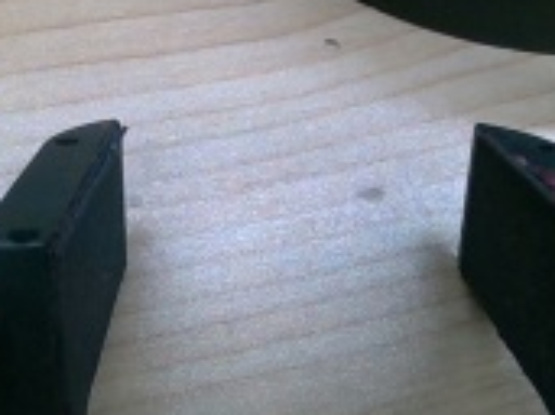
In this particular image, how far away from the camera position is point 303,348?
4.11 inches

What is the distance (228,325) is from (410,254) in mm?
30

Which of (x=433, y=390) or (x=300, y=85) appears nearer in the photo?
(x=433, y=390)

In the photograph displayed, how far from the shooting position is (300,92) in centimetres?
12.3

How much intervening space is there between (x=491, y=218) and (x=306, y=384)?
1.37 inches

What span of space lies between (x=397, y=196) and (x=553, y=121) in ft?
0.105

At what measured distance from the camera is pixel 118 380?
0.101 meters

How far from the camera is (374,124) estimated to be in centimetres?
12.1

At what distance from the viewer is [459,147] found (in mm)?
121

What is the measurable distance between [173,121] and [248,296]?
0.033 meters

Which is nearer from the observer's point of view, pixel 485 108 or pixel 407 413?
pixel 407 413

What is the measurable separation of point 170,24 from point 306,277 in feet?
0.177

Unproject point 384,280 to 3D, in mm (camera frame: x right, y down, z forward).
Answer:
(16, 11, 110)

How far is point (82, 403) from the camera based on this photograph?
0.243ft

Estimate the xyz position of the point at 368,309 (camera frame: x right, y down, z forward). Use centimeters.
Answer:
(1.3, 1.5, 10.8)

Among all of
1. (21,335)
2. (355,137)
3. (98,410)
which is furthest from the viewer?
(355,137)

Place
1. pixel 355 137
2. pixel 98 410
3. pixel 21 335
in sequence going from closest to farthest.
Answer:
pixel 21 335
pixel 98 410
pixel 355 137

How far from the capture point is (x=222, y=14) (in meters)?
0.129

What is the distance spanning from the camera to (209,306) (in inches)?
4.17

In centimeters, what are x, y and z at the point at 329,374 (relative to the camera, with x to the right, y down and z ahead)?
(0.7, 2.3, 10.3)

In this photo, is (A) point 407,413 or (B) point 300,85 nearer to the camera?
(A) point 407,413

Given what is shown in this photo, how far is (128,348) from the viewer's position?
0.336ft
